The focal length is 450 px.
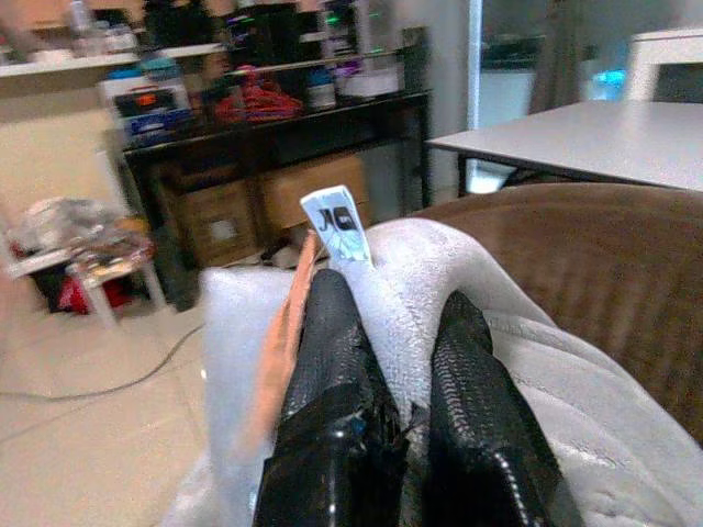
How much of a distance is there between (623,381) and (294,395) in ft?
0.302

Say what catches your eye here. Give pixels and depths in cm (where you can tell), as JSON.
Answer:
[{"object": "white tag", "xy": [338, 225], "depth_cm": 8.8}, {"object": "orange tag", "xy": [288, 331]}]

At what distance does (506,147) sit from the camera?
3.102 ft

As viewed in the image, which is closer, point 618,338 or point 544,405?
point 544,405

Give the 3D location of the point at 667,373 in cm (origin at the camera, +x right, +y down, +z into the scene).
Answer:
(37.5, 13.7, 52.8)

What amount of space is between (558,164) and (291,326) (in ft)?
2.818

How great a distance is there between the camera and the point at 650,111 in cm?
109.7

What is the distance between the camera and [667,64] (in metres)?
1.138

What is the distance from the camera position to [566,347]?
0.376ft

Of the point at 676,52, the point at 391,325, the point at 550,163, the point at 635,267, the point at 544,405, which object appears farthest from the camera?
the point at 676,52

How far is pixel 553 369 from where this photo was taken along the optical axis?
0.104 meters

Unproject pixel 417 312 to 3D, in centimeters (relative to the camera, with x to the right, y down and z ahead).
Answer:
(1.0, 0.8, 7.0)

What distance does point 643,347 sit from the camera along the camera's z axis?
55.0 centimetres

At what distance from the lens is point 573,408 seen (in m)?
0.097

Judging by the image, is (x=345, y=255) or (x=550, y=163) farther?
(x=550, y=163)

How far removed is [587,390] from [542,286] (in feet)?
1.923

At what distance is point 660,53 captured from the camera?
3.753 ft
